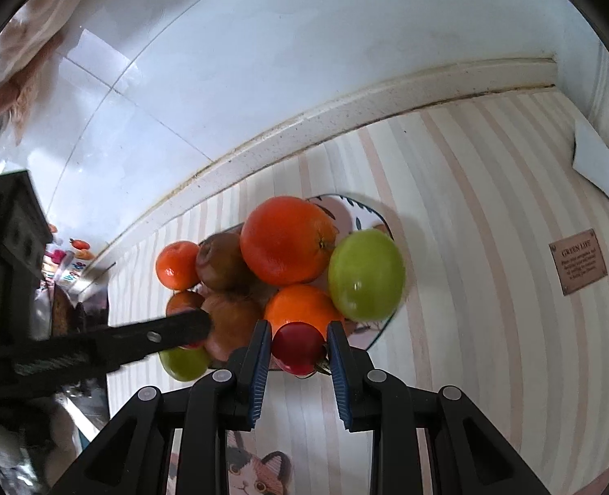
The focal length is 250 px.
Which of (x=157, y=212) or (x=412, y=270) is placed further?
(x=157, y=212)

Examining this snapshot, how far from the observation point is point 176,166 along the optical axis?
327mm

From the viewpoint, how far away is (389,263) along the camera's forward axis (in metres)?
0.15

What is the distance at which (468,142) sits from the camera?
0.22 metres

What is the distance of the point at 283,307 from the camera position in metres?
0.18

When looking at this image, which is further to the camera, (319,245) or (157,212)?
(157,212)

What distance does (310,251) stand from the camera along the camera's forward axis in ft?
0.61

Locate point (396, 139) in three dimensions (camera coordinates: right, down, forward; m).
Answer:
(0.106, -0.126, 0.260)

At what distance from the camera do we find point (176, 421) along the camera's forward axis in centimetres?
5.6

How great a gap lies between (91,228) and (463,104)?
0.70 metres

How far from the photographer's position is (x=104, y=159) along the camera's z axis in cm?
26.9

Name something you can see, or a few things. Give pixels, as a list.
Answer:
- brown label [577, 262]

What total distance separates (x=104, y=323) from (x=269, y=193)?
54.6cm

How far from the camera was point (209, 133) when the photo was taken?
287mm

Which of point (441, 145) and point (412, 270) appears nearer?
point (412, 270)

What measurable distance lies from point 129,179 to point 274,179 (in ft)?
0.78

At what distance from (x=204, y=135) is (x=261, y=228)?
0.19 meters

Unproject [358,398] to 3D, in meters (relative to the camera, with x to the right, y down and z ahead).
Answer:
(0.018, 0.048, 0.069)
